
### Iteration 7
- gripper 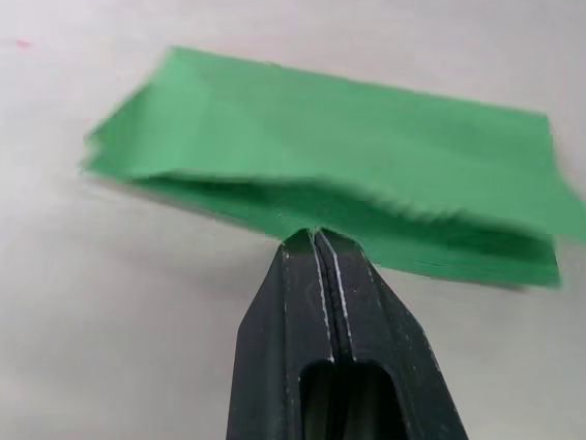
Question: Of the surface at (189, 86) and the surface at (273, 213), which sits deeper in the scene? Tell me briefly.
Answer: The surface at (189, 86).


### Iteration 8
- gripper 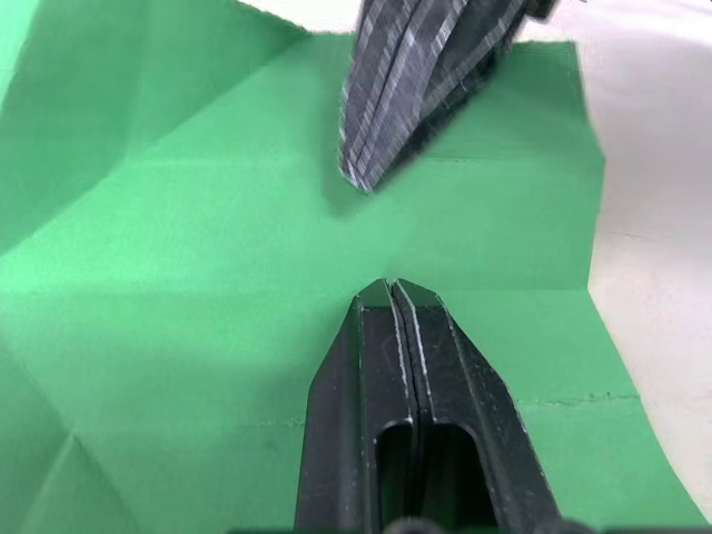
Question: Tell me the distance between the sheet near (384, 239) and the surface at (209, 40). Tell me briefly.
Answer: I get 2.6 inches.

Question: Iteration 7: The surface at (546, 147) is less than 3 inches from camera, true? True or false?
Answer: False

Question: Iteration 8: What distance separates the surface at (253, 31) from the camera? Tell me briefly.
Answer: Maybe 4.6 inches.

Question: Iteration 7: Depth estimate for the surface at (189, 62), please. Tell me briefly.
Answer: Maybe 6.8 inches.

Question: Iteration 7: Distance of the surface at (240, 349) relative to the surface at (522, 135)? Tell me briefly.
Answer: Straight line: 5.4 inches.

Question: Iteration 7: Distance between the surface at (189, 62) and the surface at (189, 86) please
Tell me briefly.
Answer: That's roughly 0.9 inches.

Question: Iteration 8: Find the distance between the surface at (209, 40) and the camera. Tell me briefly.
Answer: Close to 4.3 inches.

